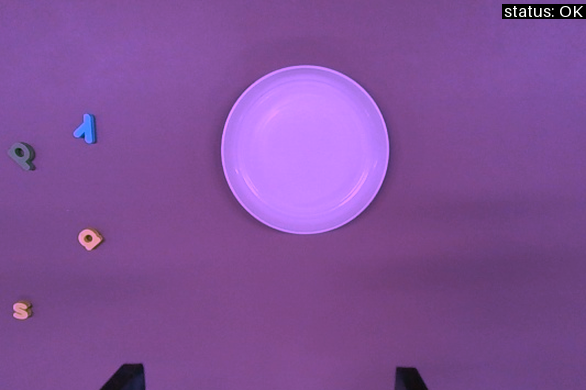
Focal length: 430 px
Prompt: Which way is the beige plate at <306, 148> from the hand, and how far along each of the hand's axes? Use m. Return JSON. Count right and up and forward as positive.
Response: {"right_m": 0.020, "up_m": 0.106, "forward_m": 0.374}

